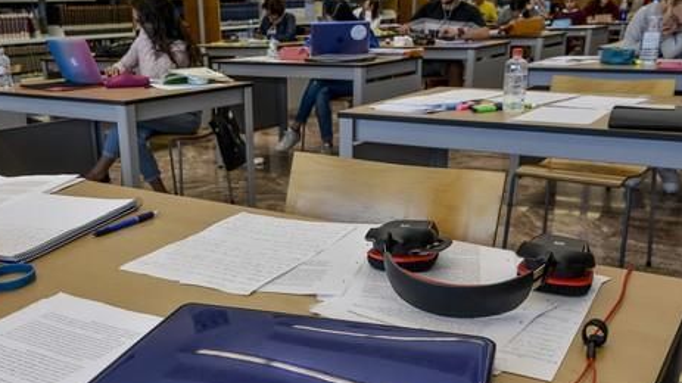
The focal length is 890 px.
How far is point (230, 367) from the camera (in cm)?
69.2
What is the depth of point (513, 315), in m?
0.827
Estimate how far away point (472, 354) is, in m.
0.695
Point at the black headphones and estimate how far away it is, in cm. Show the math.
Pixel: (475, 299)
Endpoints: (368, 261), (589, 279)
Size in the image = √((589 − 368)² + (279 − 261)²) = 222 px
Physical size ≈ 21.6 cm
Depth = focal length × physical size / size in the image = 890 × 21.6 / 222 = 86.6 cm
